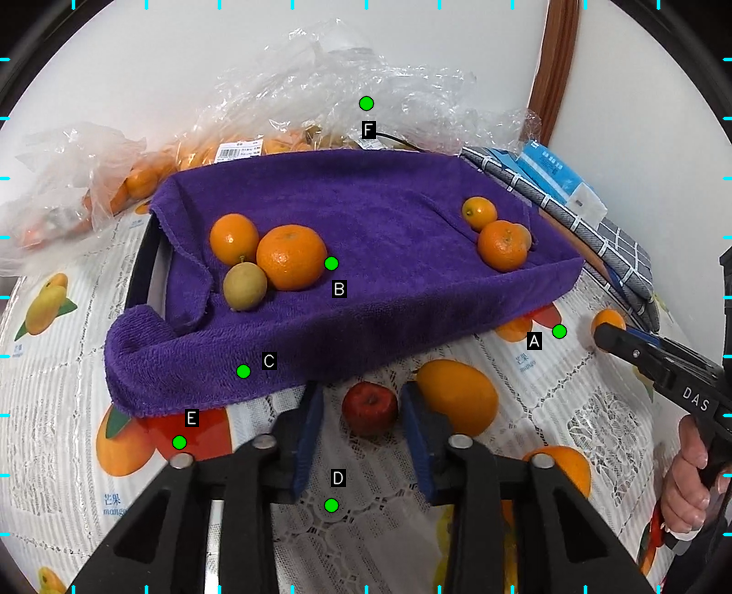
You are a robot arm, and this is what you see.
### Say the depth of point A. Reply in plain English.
It's roughly 0.178 m from the lens.

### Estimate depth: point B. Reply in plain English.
It's 0.179 m away.

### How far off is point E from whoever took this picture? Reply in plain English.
The camera is 0.098 m from point E.

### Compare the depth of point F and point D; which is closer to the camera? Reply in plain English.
Pretty sure it's point D.

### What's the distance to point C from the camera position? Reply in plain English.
Maybe 0.102 m.

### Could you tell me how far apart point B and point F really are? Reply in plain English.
0.298 m or so.

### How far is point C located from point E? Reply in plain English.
Around 0.051 m.

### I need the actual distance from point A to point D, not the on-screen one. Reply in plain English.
Best guess: 0.196 m.

